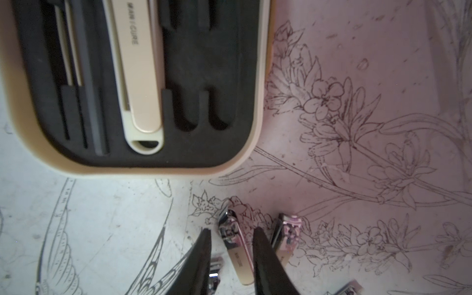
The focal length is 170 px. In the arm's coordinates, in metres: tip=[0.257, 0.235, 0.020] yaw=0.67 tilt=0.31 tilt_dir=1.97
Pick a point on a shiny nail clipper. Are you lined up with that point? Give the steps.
Shiny nail clipper: pixel (230, 230)
Going straight down, the gripper lands at: (232, 232)
Error right in the image ≈ -0.002 m
Error up in the image ≈ 0.001 m
Image right, in the arm's axes = (cos(yaw), sin(yaw)) = (cos(0.67), sin(0.67)) = (0.784, 0.621)
Image up, in the arm's axes = (-sin(yaw), cos(yaw)) = (-0.621, 0.784)
Move = error right * image right + error up * image up = -0.002 * (0.784, 0.621) + 0.001 * (-0.621, 0.784) = (-0.002, 0.000) m
Goal = tip + move = (0.257, 0.235) + (-0.002, 0.000) = (0.255, 0.235) m
Distance to move = sqrt((-0.002)^2 + 0.000^2) = 0.002 m
Lined up (within 0.02 m)? 0.002 < 0.02, so yes
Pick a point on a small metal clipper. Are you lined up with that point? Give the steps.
Small metal clipper: pixel (286, 238)
Going straight down, the gripper lands at: (232, 232)
Error right in the image ≈ 0.033 m
Error up in the image ≈ -0.005 m
Image right, in the arm's axes = (cos(yaw), sin(yaw)) = (cos(0.67), sin(0.67)) = (0.784, 0.621)
Image up, in the arm's axes = (-sin(yaw), cos(yaw)) = (-0.621, 0.784)
Move = error right * image right + error up * image up = 0.033 * (0.784, 0.621) + (-0.005) * (-0.621, 0.784) = (0.029, 0.017) m
Goal = tip + move = (0.257, 0.235) + (0.029, 0.017) = (0.286, 0.252) m
Distance to move = sqrt(0.029^2 + 0.017^2) = 0.034 m
Lined up (within 0.02 m)? 0.034 >= 0.02, so no
